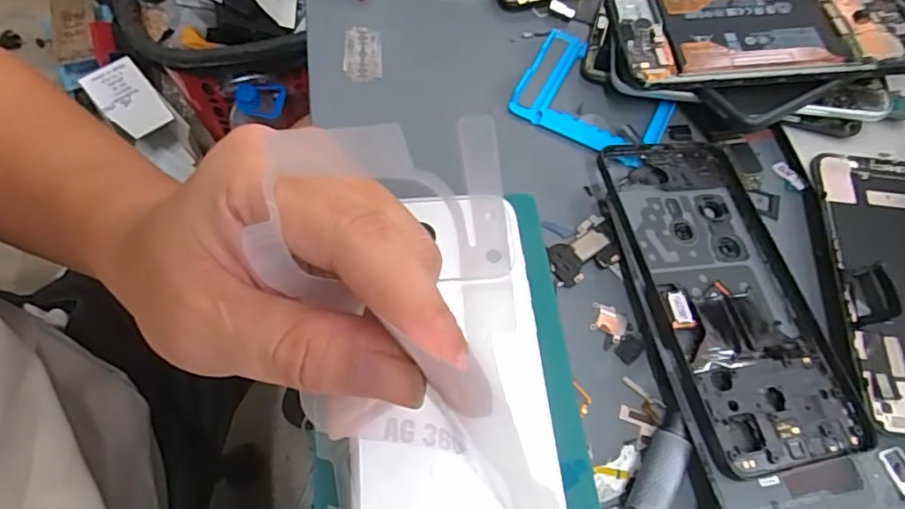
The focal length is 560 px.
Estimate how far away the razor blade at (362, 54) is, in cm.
32.9
